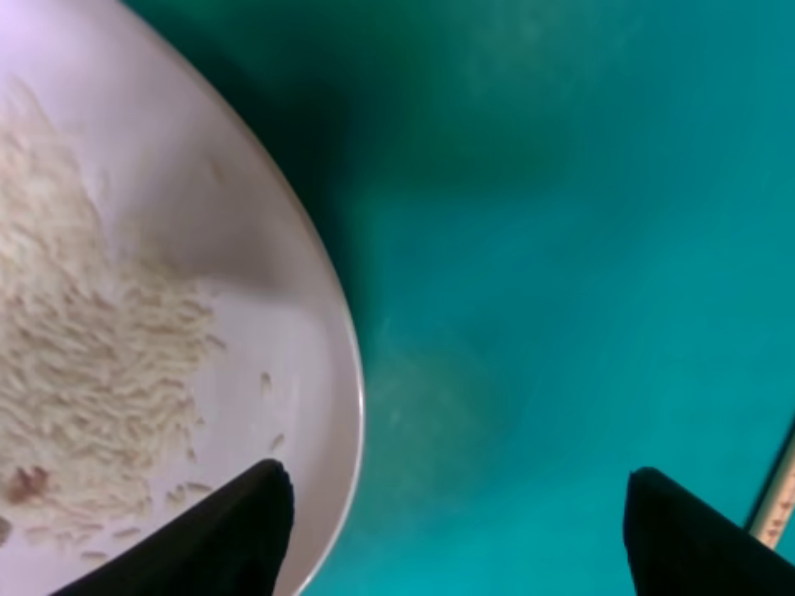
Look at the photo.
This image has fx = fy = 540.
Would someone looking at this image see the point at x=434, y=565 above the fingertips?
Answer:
No.
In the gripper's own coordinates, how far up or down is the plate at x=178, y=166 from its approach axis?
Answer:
It's 1.9in up.
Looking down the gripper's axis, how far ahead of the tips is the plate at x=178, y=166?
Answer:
It's 1.4in.
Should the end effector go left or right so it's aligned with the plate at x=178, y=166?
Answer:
Confirmed: left.
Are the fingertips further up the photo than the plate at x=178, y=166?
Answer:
No.
